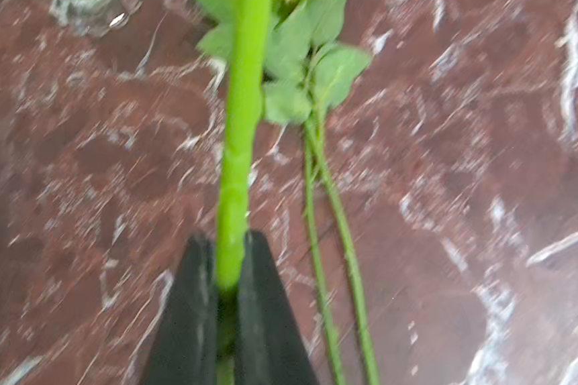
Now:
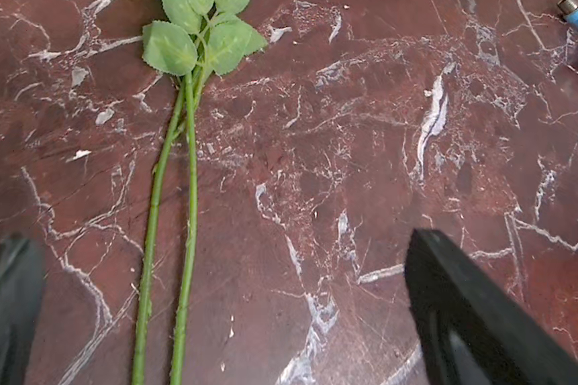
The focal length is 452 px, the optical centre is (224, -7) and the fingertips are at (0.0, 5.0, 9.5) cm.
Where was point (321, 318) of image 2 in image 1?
[498, 307]
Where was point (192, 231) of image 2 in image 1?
[352, 258]
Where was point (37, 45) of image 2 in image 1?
[180, 137]
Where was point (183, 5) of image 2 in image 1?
[282, 61]
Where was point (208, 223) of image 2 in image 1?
[366, 247]
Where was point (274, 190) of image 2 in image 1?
[419, 198]
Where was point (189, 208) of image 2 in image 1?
[344, 239]
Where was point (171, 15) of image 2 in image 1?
[275, 74]
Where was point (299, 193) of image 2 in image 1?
[445, 194]
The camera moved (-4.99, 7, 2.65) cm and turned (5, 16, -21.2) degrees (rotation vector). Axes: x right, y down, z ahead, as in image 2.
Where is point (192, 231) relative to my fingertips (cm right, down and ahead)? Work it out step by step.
Match in image 1: (352, 258)
Lens distortion: small
With the camera's turn undone = (352, 258) rotated by (-5, -16, 21.2) degrees = (113, 317)
Parallax in y = 317 - 231 = 86 px
Pixels from centre = 317 - (-7) = 324 px
Depth = (focal length · move down - pixels from centre · move ahead) / parallax = (452 · 7 - 324 · 2.65) / 86 = (3164 - 858.6) / 86 = 2305.4 / 86 = 26.8 cm
Right of the camera ≈ -1.9 cm
Down from the camera ≈ 13.1 cm
From the fingertips = (right, down, depth) - fingertips = (-1.9, 13.1, 26.8) - (0.0, 5.0, 9.5) = (-1.9, 8.1, 17.3) cm
Between the fingers? no
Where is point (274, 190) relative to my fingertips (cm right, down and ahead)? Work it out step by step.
Match in image 1: (419, 198)
Lens distortion: small
With the camera's turn undone = (419, 198) rotated by (-5, -16, 21.2) degrees = (199, 269)
Parallax in y = 269 - 190 = 79 px
Pixels from centre = 269 - (-7) = 276 px
Depth = (focal length · move down - pixels from centre · move ahead) / parallax = (452 · 7 - 276 · 2.65) / 79 = (3164 - 731.4) / 79 = 2432.6 / 79 = 30.8 cm
Right of the camera ≈ 3.5 cm
Down from the camera ≈ 12.6 cm
From the fingertips = (right, down, depth) - fingertips = (3.5, 12.6, 30.8) - (0.0, 5.0, 9.5) = (3.5, 7.6, 21.3) cm
Between the fingers? no
